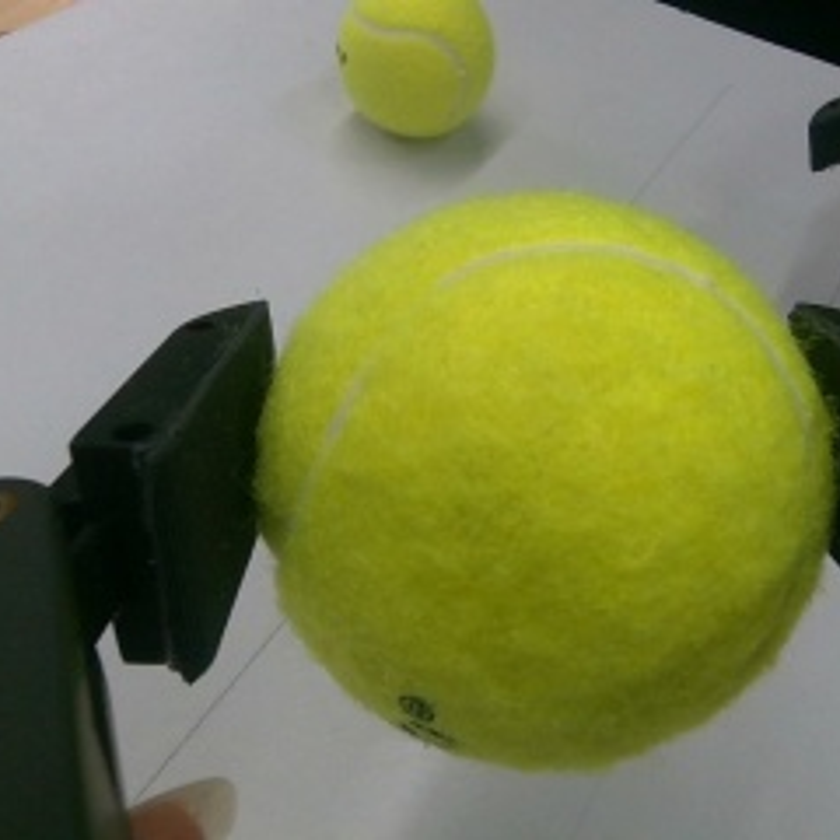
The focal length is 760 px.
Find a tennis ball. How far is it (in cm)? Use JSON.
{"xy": [414, 47], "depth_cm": 29.4}
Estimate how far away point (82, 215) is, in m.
0.291
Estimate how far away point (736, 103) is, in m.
0.390
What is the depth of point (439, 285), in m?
0.062
